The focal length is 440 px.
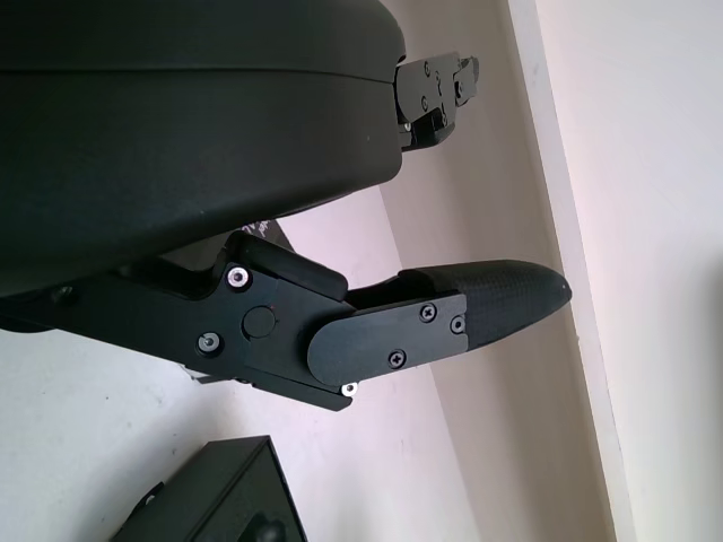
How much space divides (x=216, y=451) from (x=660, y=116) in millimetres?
320

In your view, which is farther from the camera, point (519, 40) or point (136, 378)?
point (519, 40)

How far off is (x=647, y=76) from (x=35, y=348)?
340 mm

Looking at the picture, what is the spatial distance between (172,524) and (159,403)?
3.4 centimetres

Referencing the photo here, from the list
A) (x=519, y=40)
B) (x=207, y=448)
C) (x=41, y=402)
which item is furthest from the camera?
(x=519, y=40)

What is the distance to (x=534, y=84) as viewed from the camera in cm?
24.4

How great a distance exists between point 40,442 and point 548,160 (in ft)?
0.848

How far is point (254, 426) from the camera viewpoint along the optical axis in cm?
16.7

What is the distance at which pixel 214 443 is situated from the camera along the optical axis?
0.463 feet

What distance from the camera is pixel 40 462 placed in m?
0.098

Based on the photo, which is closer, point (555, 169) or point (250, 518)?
point (250, 518)

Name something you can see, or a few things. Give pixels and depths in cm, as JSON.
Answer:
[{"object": "box", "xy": [225, 497], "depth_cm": 11.4}]

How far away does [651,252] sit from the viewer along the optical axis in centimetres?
31.9

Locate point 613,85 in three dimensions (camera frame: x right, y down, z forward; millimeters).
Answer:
(163, -117, 283)

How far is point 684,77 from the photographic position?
272 mm

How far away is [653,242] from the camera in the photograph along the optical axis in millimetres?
316

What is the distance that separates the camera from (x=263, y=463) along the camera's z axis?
0.130 m

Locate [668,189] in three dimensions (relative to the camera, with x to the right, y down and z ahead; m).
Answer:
(0.209, -0.053, 0.299)
